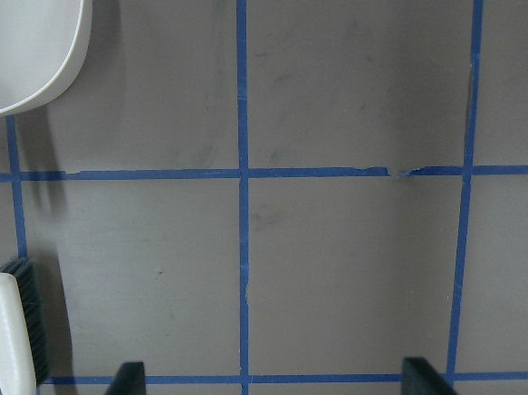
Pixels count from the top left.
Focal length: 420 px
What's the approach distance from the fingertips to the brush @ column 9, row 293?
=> 0.253 meters.
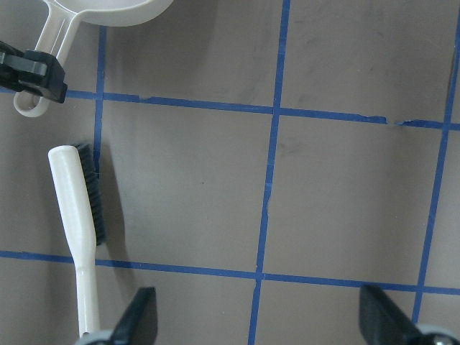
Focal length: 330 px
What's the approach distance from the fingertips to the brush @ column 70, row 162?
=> 0.257 meters.
